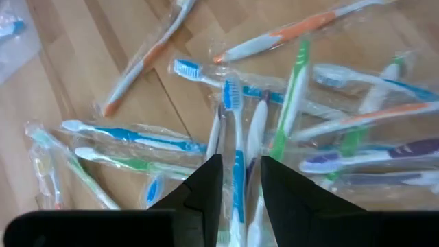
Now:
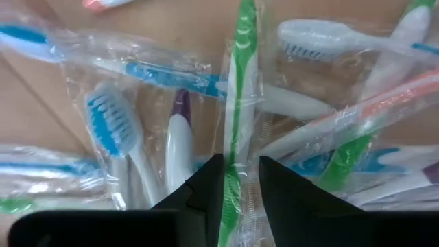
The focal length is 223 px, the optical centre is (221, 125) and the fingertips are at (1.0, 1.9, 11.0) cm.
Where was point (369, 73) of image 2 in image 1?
[364, 94]
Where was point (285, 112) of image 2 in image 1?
[316, 113]
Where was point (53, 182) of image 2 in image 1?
[169, 153]
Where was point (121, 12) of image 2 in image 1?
[234, 63]
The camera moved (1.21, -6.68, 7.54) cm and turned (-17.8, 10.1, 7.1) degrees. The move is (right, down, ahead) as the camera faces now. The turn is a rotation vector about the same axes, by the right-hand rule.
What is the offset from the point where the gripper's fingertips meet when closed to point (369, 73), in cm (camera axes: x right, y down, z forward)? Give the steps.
Same point in image 1: (364, 94)
Lens distortion: small
Without the rotation = (364, 94) rotated by (17.8, -10.1, -7.1) degrees = (316, 8)
Shift in y = 8 - 73 = -65 px
Pixels from centre = 8 - 125 = -117 px
Depth = (focal length * move down - pixels from centre * move ahead) / shift = (223 * (-6.68) - (-117) * 7.54) / (-65) = (-1489.64 - (-882.18)) / (-65) = -607.46 / (-65) = 9.3 cm
Right of the camera = (x - centre x) * depth / focal length = (369 - 221) * 9.3 / 223 = 6.2 cm
Down from the camera = (y - centre y) * depth / focal length = (73 - 125) * 9.3 / 223 = -2.2 cm
Offset = (right, down, depth) - fingertips = (6.2, -2.2, 9.3) - (1.0, 1.9, 11.0) = (5.2, -4.1, -1.7) cm
Would closing now pinch that exact spot? no
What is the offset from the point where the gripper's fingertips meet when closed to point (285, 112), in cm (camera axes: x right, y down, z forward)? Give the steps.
Same point in image 1: (316, 113)
Lens distortion: small
Without the rotation = (316, 113) rotated by (17.8, -10.1, -7.1) degrees = (271, 33)
Shift in y = 33 - 112 = -79 px
Pixels from centre = 33 - 125 = -92 px
Depth = (focal length * move down - pixels from centre * move ahead) / shift = (223 * (-6.68) - (-92) * 7.54) / (-79) = (-1489.64 - (-693.68)) / (-79) = -795.96 / (-79) = 10.1 cm
Right of the camera = (x - centre x) * depth / focal length = (285 - 221) * 10.1 / 223 = 2.9 cm
Down from the camera = (y - centre y) * depth / focal length = (112 - 125) * 10.1 / 223 = -0.6 cm
Offset = (right, down, depth) - fingertips = (2.9, -0.6, 10.1) - (1.0, 1.9, 11.0) = (1.9, -2.5, -0.9) cm
Would closing now pinch that exact spot? no
